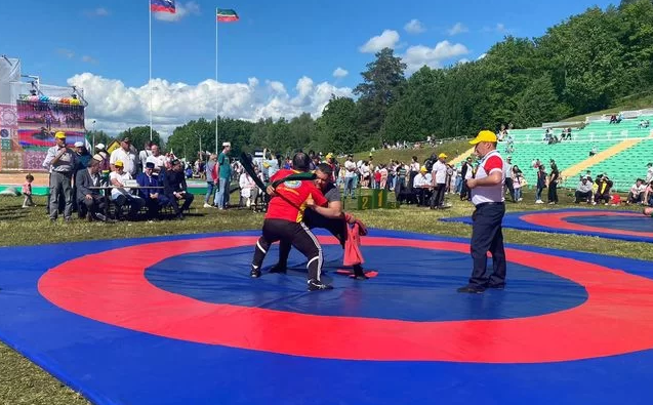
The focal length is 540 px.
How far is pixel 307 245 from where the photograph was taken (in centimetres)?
578

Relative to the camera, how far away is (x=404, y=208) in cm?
1701

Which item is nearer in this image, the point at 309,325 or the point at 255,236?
the point at 309,325

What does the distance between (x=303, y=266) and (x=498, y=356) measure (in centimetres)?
352

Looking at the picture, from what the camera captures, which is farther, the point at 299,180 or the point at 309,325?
the point at 299,180

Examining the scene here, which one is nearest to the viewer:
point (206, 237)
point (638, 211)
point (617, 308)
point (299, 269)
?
point (617, 308)

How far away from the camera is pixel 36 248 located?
302 inches

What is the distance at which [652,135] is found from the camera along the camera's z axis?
3721 centimetres

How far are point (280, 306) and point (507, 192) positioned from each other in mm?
21739

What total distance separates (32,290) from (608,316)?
5.50m

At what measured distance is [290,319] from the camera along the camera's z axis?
4532mm

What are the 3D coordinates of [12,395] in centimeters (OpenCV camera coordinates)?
(-182, 112, 304)

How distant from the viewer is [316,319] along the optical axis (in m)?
4.55

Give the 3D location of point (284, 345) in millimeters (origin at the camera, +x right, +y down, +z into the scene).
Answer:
(-307, 1037, 3880)

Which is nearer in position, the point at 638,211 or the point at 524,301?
the point at 524,301

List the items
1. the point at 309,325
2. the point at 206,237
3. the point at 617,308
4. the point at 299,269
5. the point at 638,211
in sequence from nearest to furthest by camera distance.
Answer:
the point at 309,325
the point at 617,308
the point at 299,269
the point at 206,237
the point at 638,211

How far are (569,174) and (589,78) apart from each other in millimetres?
35858

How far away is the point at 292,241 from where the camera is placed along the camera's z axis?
19.2 feet

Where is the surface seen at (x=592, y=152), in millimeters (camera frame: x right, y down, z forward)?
(17709, -3341, 36568)

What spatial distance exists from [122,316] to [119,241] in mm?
4353

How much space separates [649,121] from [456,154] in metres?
16.5

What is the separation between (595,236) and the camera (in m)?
10.7

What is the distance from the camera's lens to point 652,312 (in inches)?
200
